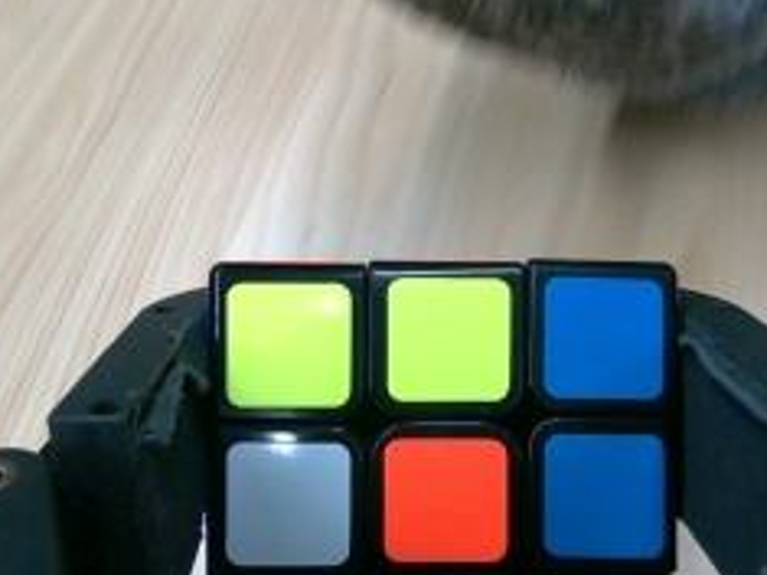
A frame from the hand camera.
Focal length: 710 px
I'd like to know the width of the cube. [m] ~0.016 meters
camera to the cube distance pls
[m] ~0.091 meters
